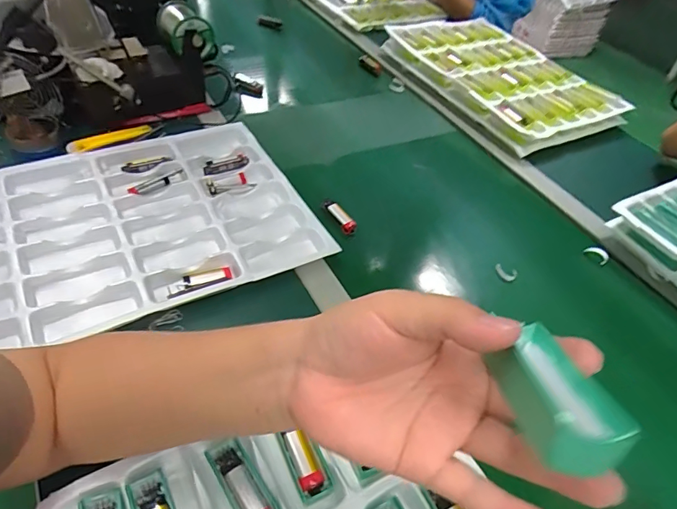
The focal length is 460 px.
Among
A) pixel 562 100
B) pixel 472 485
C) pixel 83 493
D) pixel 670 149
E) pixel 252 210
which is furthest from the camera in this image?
pixel 562 100

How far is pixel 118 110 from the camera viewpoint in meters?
0.718

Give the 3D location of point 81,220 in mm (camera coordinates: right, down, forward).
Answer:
(-329, -44, 592)

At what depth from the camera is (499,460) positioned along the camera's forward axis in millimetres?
214

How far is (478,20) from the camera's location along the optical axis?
48.68 inches

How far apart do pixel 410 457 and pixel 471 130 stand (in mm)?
783

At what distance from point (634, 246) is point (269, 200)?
52.8 centimetres

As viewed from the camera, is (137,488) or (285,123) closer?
(137,488)

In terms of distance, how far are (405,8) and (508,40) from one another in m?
0.315

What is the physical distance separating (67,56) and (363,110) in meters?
0.531

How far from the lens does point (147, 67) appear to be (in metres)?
0.762

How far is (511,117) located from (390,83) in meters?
0.278

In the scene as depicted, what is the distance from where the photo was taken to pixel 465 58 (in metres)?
1.006

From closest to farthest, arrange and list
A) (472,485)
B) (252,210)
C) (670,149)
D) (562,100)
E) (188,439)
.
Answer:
(472,485) → (188,439) → (252,210) → (670,149) → (562,100)

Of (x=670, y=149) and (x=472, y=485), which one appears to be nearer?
(x=472, y=485)

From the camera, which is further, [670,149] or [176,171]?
[670,149]

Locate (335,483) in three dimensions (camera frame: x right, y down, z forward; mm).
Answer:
(-2, 183, 370)

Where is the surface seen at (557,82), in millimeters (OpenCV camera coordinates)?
(461, -362, 975)

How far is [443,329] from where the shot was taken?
201 millimetres

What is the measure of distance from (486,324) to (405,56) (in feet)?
3.202

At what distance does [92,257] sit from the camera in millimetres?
547

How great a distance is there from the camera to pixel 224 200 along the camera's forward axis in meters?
0.645

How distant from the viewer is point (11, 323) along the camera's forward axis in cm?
46.9
